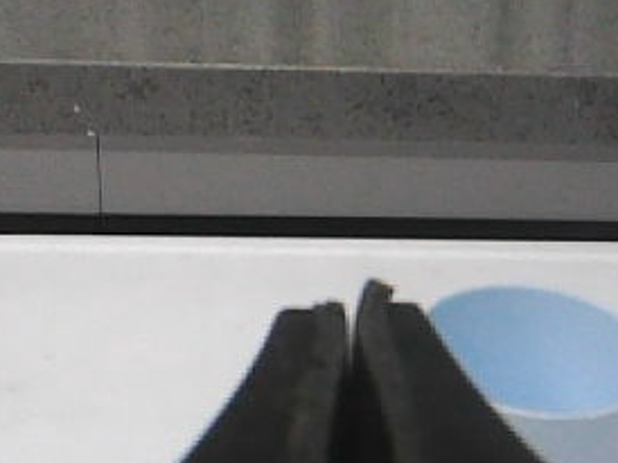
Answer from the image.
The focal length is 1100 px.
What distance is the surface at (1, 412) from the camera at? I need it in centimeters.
45.6
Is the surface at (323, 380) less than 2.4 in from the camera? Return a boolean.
false
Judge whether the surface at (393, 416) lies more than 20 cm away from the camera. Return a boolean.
false
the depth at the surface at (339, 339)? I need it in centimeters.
11.7
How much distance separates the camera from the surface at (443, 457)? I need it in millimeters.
86
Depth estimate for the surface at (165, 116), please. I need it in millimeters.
560
